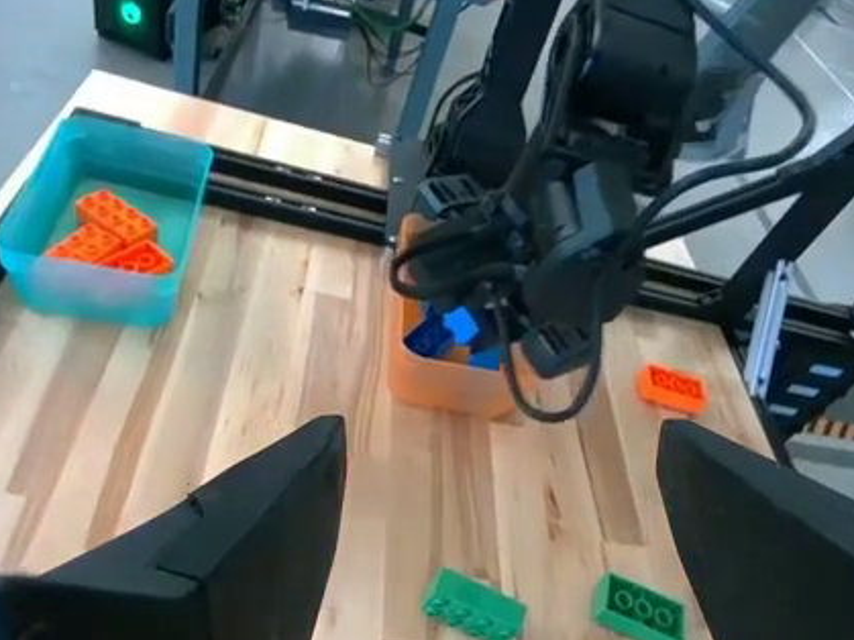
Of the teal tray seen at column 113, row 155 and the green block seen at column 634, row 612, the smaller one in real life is the green block.
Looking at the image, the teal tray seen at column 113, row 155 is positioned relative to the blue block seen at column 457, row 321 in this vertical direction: up.
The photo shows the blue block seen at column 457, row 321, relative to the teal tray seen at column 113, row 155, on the right.
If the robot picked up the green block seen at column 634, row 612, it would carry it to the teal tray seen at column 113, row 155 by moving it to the left in the frame.
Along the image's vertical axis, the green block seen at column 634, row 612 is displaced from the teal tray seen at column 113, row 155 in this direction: down.
